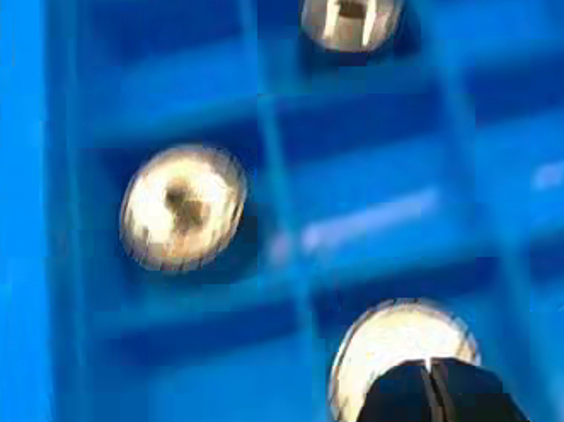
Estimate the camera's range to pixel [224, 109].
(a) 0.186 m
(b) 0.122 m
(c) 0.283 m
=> a
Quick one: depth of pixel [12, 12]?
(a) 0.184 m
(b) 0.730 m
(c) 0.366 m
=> a
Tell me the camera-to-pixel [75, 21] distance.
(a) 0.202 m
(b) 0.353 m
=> a
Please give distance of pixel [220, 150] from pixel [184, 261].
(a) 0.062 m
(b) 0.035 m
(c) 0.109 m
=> b
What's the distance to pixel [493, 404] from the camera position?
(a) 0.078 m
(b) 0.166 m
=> a
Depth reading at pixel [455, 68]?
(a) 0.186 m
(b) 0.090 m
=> a
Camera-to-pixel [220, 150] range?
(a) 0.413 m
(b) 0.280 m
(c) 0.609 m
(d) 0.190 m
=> d
